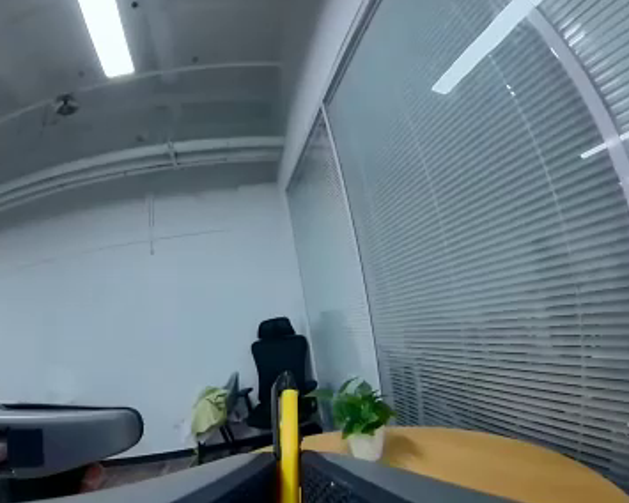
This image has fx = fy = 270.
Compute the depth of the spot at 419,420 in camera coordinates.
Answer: 93.8 cm
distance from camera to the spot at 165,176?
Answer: 265.2 cm
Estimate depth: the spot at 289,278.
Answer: 256.3 cm
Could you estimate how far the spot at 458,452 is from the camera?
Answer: 51.2 cm
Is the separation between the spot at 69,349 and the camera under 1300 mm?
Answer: no
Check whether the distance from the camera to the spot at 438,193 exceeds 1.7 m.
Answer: no
